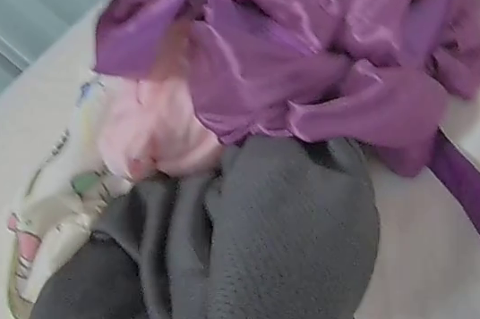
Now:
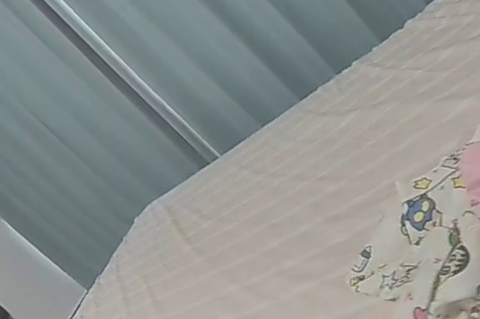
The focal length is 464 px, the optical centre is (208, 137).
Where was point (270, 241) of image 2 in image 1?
[22, 151]
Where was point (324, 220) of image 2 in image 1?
[63, 121]
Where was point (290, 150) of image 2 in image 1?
[72, 53]
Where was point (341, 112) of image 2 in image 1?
hidden
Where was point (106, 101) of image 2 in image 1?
out of view
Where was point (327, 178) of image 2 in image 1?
[82, 76]
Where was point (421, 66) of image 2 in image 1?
out of view
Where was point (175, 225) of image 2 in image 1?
out of view
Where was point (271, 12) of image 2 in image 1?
out of view
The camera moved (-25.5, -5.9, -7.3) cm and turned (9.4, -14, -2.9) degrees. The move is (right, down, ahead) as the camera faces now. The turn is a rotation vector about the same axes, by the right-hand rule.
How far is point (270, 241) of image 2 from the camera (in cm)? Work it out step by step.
Match in image 1: (22, 151)
Lens distortion: too large to triangulate
Depth ≈ 89.1 cm
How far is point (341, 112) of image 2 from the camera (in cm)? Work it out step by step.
Match in image 1: hidden, so can't triangulate
Depth ≈ 109.9 cm
